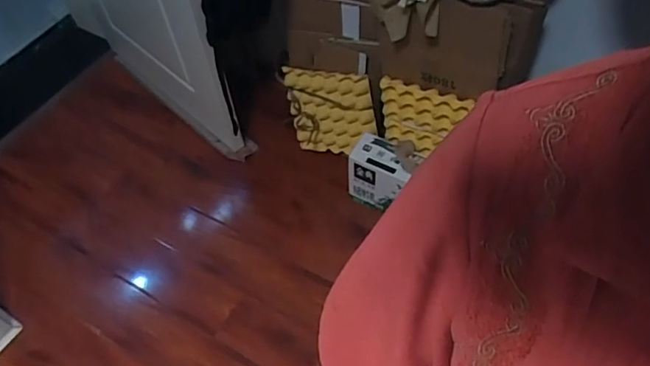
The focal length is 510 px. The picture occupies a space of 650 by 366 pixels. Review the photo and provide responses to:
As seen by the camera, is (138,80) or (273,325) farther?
(138,80)

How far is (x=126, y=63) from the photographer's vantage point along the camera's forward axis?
202.2 centimetres

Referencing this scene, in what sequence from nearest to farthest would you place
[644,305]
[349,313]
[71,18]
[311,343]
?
1. [644,305]
2. [349,313]
3. [311,343]
4. [71,18]

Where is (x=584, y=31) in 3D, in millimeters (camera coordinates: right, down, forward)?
(599, -349, 1184)

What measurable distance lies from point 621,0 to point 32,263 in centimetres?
174.5

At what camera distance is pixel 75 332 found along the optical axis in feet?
4.940

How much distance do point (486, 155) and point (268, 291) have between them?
4.271ft

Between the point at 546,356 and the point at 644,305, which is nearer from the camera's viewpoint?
the point at 644,305

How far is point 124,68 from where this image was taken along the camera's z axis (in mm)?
2027

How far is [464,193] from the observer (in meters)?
0.236

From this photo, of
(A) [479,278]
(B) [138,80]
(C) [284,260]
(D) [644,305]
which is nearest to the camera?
(D) [644,305]

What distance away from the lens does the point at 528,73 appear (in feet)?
3.948

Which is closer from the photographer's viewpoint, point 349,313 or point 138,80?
point 349,313

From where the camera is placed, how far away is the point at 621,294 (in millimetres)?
196

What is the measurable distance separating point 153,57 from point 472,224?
1831 mm

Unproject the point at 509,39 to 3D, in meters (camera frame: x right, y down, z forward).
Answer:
(0.405, -0.315, 1.128)

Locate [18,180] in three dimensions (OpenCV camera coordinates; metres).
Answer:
(-1.028, -0.009, 1.724)

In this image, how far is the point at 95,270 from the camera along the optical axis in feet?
5.033

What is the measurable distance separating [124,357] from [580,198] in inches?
54.06

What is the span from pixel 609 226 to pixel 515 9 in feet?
3.292

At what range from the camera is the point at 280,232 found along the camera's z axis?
5.240ft

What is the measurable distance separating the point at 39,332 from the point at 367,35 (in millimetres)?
1275

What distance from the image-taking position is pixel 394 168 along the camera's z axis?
1.457 meters
